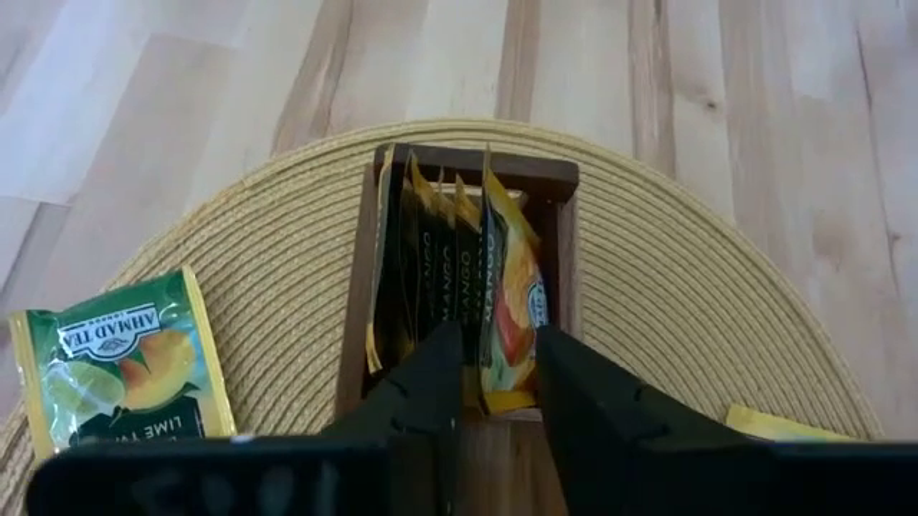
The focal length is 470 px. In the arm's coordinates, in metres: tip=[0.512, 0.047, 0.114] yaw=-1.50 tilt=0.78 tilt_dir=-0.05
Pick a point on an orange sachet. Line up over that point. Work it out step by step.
Orange sachet: pixel (512, 304)
Going straight down, the gripper lands at: (491, 362)
Error right in the image ≈ 0.006 m
Error up in the image ≈ 0.017 m
Image right, in the arm's axes = (cos(yaw), sin(yaw)) = (cos(-1.50), sin(-1.50)) = (0.071, -0.997)
Image up, in the arm's axes = (-sin(yaw), cos(yaw)) = (0.997, 0.071)
Move = error right · image right + error up · image up = 0.006 · (0.071, -0.997) + 0.017 · (0.997, 0.071) = (0.017, -0.005) m
New position = tip + move = (0.512, 0.047) + (0.017, -0.005) = (0.529, 0.042) m
Length of the move = √(0.017² + (-0.005)²) = 0.018 m
Already lined up (within 0.02 m)? 0.018 < 0.02, so yes
